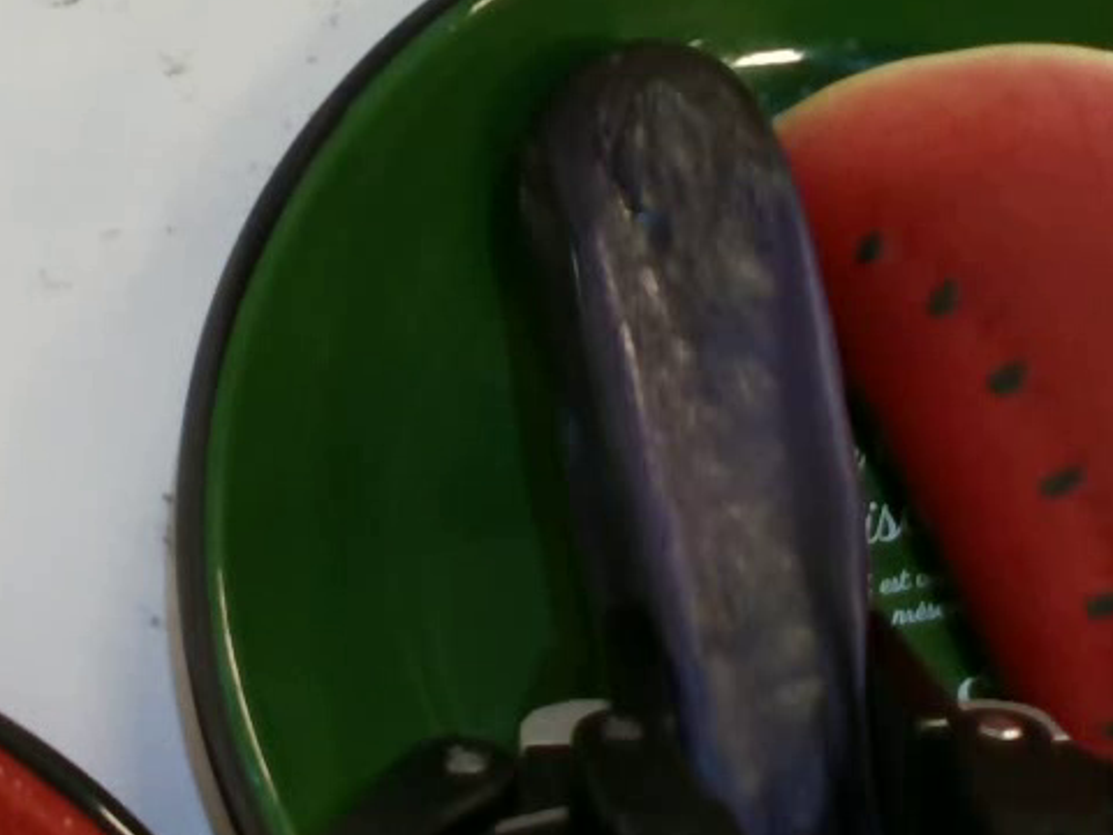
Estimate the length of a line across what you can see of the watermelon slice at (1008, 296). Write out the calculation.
Physical size ~ 9.9 cm
Edge pixels: (1008, 49), (1008, 681)
Size in pixels = 681 - 49 = 632 px
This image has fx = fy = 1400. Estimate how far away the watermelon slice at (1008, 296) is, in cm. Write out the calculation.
Distance = focal length * physical size / size in pixels = 1400 * 9.9 / 632 = 21.9 cm
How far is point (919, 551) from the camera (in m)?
0.24
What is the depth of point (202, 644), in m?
0.20
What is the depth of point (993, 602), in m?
0.23
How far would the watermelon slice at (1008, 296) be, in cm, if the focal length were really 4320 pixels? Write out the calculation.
Distance = focal length * physical size / size in pixels = 4320 * 9.9 / 632 = 67.7 cm
